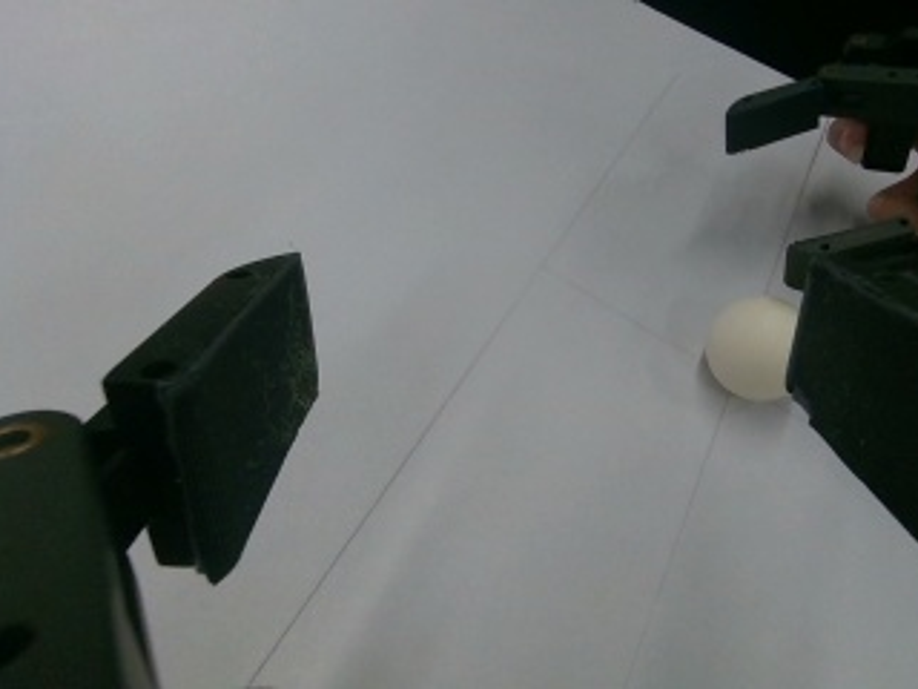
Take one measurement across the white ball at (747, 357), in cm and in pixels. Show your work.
True span: about 3.8 cm
Opposite edges: (741, 395), (758, 296)
Span in the image = sqrt((758 - 741)^2 + (395 - 296)^2) = 100 px
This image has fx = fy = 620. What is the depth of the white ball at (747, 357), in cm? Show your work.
Depth = focal length * true span / span in the image = 620 * 3.8 / 100 = 23.6 cm
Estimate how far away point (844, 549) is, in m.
0.225
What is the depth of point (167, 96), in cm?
26.5
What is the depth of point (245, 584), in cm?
17.2
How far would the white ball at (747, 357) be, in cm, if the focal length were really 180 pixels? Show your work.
Depth = focal length * true span / span in the image = 180 * 3.8 / 100 = 6.8 cm
